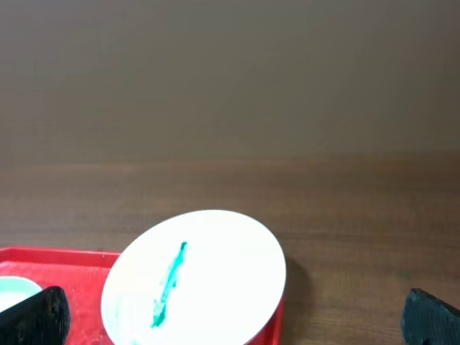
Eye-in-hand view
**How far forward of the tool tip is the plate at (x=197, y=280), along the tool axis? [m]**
0.212 m

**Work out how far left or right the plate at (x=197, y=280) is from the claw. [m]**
Left 0.041 m

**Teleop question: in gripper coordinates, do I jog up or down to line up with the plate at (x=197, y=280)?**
Down

